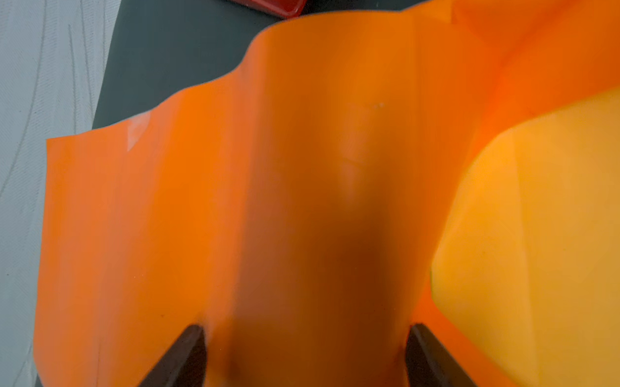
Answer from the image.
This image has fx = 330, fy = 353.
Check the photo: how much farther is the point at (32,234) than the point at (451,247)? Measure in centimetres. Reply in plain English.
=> Something like 25.3 cm.
